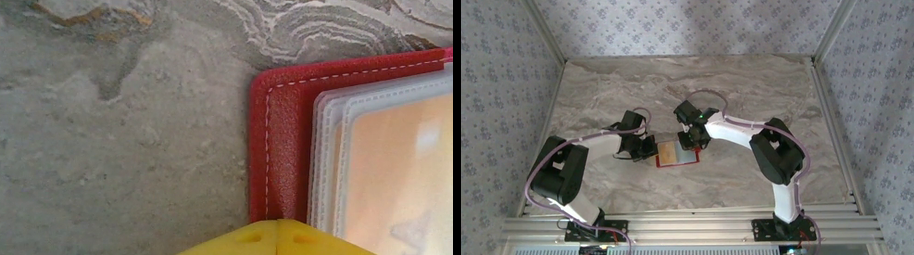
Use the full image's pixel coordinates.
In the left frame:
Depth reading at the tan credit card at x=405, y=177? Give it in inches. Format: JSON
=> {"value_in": 3.8}
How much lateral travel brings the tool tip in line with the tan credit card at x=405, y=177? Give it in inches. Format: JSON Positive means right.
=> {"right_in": 1.4}
